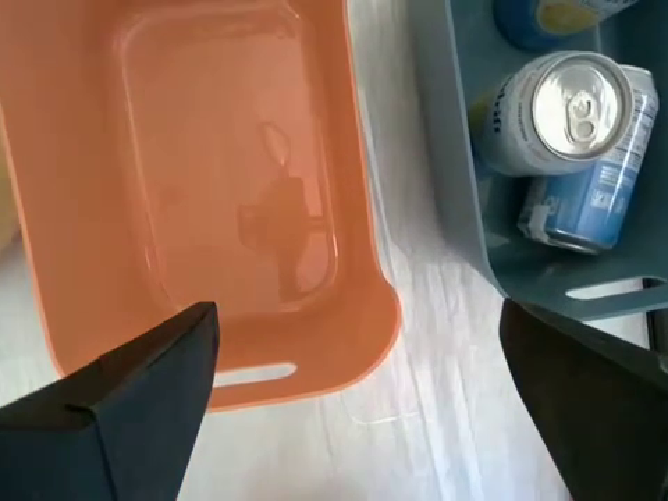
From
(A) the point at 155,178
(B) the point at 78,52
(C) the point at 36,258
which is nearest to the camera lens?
(C) the point at 36,258

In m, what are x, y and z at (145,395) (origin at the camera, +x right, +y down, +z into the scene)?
(-0.029, 0.022, 0.068)

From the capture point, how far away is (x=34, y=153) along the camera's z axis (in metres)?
0.229

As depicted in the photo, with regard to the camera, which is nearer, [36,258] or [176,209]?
[36,258]

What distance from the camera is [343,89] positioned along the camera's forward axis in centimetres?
28.5

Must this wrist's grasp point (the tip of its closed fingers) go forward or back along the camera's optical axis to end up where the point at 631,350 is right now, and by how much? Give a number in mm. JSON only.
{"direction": "back", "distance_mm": 29}

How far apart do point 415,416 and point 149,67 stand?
338mm

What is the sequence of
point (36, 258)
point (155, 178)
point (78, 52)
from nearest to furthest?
1. point (36, 258)
2. point (78, 52)
3. point (155, 178)

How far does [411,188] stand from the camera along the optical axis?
352mm

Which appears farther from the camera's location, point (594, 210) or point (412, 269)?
point (412, 269)

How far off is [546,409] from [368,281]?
20.4 cm

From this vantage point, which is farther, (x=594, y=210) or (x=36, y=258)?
(x=594, y=210)

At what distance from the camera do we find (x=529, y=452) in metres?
0.382

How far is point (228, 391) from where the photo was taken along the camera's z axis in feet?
0.802

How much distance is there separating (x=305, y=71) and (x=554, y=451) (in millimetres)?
301

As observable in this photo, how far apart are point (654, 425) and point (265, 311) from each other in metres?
0.295

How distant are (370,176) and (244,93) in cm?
11.2

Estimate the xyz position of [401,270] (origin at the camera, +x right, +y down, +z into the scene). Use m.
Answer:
(0.053, 0.016, 0.358)

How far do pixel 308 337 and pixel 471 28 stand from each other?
25.9 centimetres

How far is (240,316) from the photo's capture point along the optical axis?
1.122ft

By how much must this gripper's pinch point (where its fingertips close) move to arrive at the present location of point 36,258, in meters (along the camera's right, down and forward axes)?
(-0.155, -0.015, 0.109)

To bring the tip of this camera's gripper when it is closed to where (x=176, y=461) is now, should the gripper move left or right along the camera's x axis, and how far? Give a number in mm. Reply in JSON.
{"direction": "left", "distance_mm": 36}

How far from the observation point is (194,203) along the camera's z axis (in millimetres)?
333

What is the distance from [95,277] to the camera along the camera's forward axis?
0.882 feet

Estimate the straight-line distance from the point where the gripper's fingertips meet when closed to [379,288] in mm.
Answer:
167

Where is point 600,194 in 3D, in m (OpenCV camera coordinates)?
(0.175, -0.037, 0.300)

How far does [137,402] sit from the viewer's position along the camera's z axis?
66 millimetres
